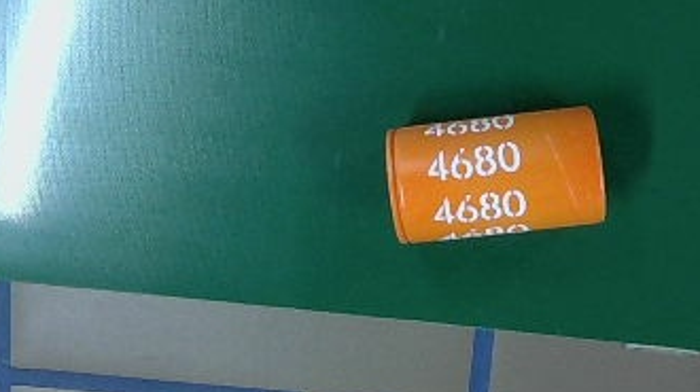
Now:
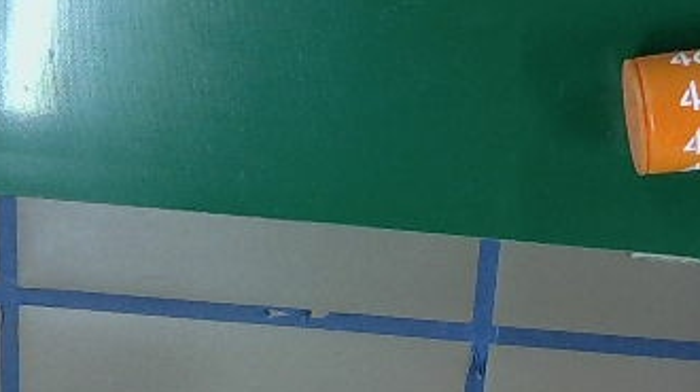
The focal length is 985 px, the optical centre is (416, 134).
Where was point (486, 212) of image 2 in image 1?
[482, 303]
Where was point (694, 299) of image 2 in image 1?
[690, 386]
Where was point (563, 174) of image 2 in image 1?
[558, 266]
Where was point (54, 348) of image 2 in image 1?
out of view
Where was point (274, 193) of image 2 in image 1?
[270, 282]
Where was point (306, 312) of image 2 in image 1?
out of view
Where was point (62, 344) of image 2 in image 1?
out of view
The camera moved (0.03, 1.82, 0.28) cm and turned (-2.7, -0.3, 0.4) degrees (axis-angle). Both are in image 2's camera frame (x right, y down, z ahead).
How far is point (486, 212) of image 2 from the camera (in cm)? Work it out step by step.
In image 1: (482, 303)
Lens distortion: small
Corrected for the turn = (482, 303) rotated by (2.7, 0.3, -0.4) degrees = (488, 255)
Shift in y = 255 - 212 = 43 px
Pixels from centre = 255 - 134 = 121 px
Depth = (focal length * move down - pixels from centre * move ahead) / shift = (985 * 1.82 - 121 * 0.28) / 43 = (1792.7 - 33.88) / 43 = 1758.82 / 43 = 40.9 cm
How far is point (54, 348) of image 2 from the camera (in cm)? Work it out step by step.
In image 1: out of view, so can't triangulate
Depth by eye ≈ 52.1 cm
